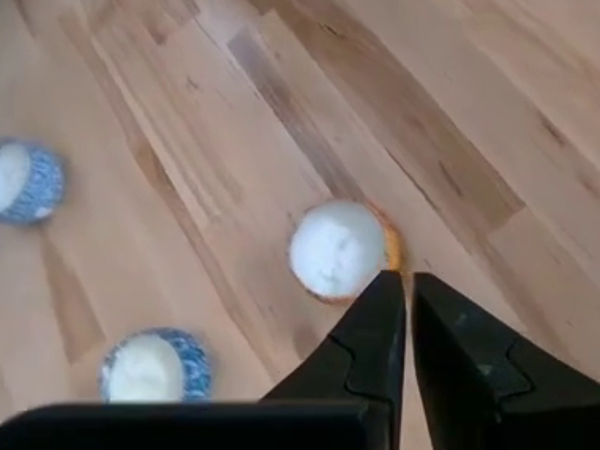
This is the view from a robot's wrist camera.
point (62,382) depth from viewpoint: 36.9 cm
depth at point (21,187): 37.7 cm
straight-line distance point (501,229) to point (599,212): 5.5 cm
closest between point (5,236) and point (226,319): point (226,319)
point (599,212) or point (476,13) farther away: point (476,13)
